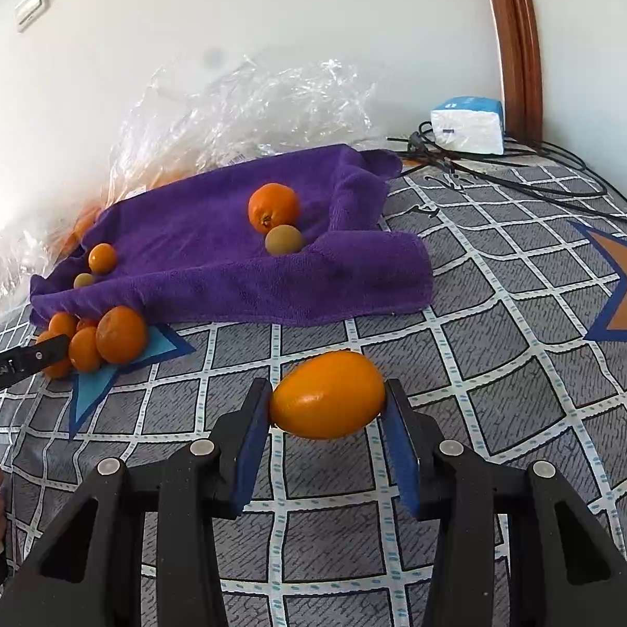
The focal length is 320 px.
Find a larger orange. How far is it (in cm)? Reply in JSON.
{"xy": [333, 393], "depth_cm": 9.7}
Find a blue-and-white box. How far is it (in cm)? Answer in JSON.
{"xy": [465, 124], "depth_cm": 31.1}
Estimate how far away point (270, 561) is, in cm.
9.1
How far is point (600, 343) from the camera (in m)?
0.119
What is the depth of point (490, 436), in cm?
11.1
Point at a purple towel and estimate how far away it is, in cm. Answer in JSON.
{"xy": [191, 253], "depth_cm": 26.6}
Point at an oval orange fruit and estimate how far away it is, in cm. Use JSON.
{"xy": [122, 330], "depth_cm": 17.8}
